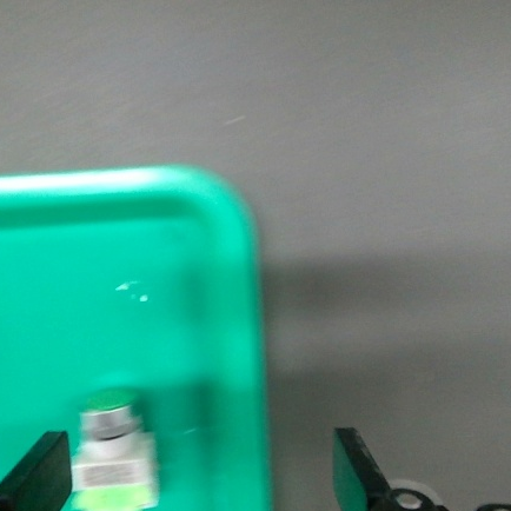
**Question:** If you stood in front of the camera facing into its lens, which hand would be on the side of the green-tipped grey button at x=113, y=453: right or left?
[A] left [B] right
**Answer:** B

**Question:** If the tray at x=27, y=294 were shoved to the left across the picture, would it head toward the middle or the edge?
[A] the middle [B] the edge
**Answer:** B

**Question:** Would rotating the camera to the left push the green-tipped grey button at x=113, y=453 further from the centre of view?
[A] no [B] yes
**Answer:** A

